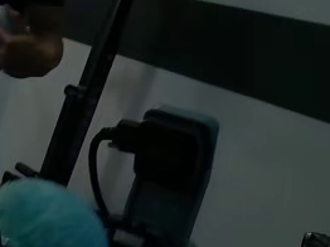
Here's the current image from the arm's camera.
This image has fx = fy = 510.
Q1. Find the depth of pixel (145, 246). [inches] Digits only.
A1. 11.4

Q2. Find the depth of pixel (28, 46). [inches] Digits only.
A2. 39.3

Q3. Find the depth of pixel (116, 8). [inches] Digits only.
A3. 59.4

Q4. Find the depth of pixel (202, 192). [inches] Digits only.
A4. 12.6

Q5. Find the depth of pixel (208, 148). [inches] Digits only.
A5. 12.1

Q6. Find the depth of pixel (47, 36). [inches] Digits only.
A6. 45.7

